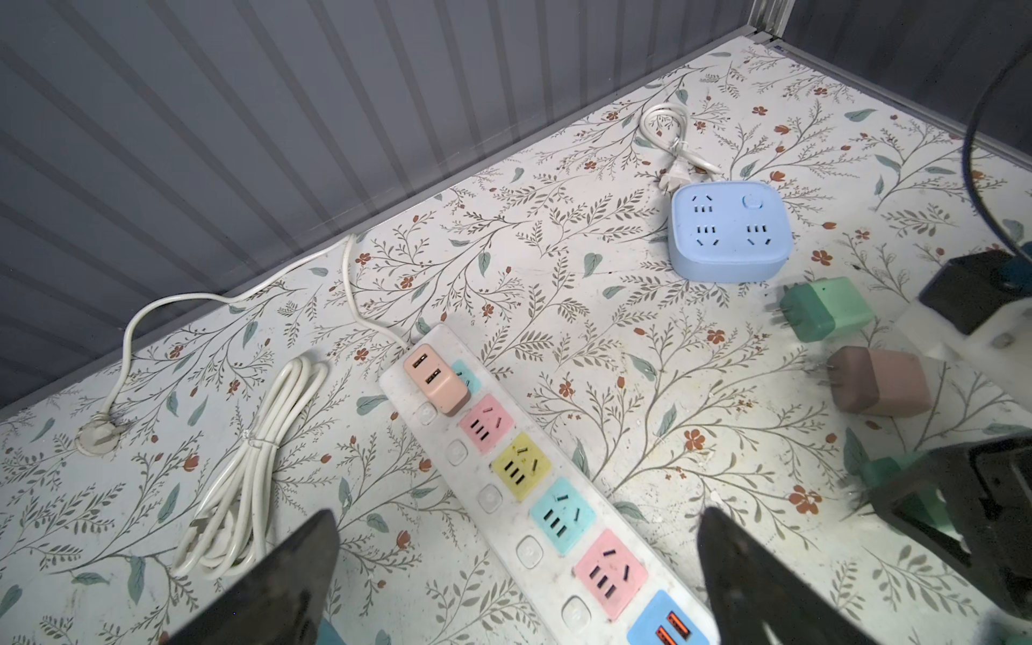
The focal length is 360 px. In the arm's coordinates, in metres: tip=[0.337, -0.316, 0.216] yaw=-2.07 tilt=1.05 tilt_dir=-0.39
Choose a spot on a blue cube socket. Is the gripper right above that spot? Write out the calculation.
Blue cube socket: pixel (564, 516)
Spot straight below the gripper: (562, 555)
Gap right in the image ≈ 0.003 m
Gap up in the image ≈ 0.021 m
Image right, in the arm's axes = (cos(yaw), sin(yaw)) = (cos(-2.07), sin(-2.07)) = (-0.479, -0.878)
Image up, in the arm's axes = (-sin(yaw), cos(yaw)) = (0.878, -0.479)
Move = gap right · image right + gap up · image up = 0.003 · (-0.479, -0.878) + 0.021 · (0.878, -0.479) = (0.017, -0.013) m
Goal = tip + move = (0.337, -0.316) + (0.017, -0.013) = (0.354, -0.329) m
Distance to move = √(0.017² + (-0.013)²) = 0.021 m
Lined up (within 0.02 m)? 0.021 ≥ 0.02, so no
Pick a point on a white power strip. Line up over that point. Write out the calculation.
White power strip: pixel (603, 592)
Spot straight below the gripper: (562, 555)
Gap right in the image ≈ 0.024 m
Gap up in the image ≈ -0.019 m
Image right, in the arm's axes = (cos(yaw), sin(yaw)) = (cos(-2.07), sin(-2.07)) = (-0.479, -0.878)
Image up, in the arm's axes = (-sin(yaw), cos(yaw)) = (0.878, -0.479)
Move = gap right · image right + gap up · image up = 0.024 · (-0.479, -0.878) + (-0.019) · (0.878, -0.479) = (-0.028, -0.012) m
Goal = tip + move = (0.337, -0.316) + (-0.028, -0.012) = (0.309, -0.328) m
Distance to move = √((-0.028)² + (-0.012)²) = 0.030 m
Lined up to begin with (within 0.02 m)? 0.030 ≥ 0.02, so no
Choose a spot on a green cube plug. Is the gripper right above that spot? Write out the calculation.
Green cube plug: pixel (825, 307)
Spot straight below the gripper: (562, 555)
Gap right in the image ≈ 0.220 m
Gap up in the image ≈ 0.154 m
Image right, in the arm's axes = (cos(yaw), sin(yaw)) = (cos(-2.07), sin(-2.07)) = (-0.479, -0.878)
Image up, in the arm's axes = (-sin(yaw), cos(yaw)) = (0.878, -0.479)
Move = gap right · image right + gap up · image up = 0.220 · (-0.479, -0.878) + 0.154 · (0.878, -0.479) = (0.030, -0.267) m
Goal = tip + move = (0.337, -0.316) + (0.030, -0.267) = (0.367, -0.583) m
Distance to move = √(0.030² + (-0.267)²) = 0.269 m
Lined up (within 0.02 m)? 0.269 ≥ 0.02, so no
